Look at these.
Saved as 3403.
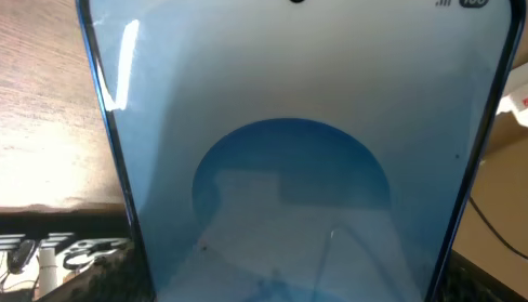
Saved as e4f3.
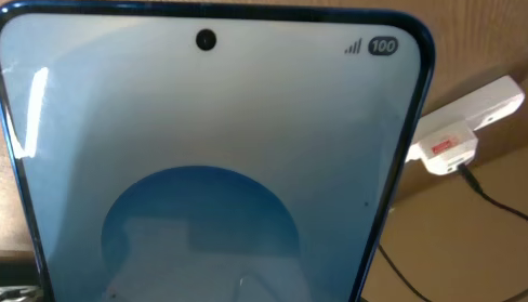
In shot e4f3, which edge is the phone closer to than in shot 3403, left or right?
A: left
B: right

A

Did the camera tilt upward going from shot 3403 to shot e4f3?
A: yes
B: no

A

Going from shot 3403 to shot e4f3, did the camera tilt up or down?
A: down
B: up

B

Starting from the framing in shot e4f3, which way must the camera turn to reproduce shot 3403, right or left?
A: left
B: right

A

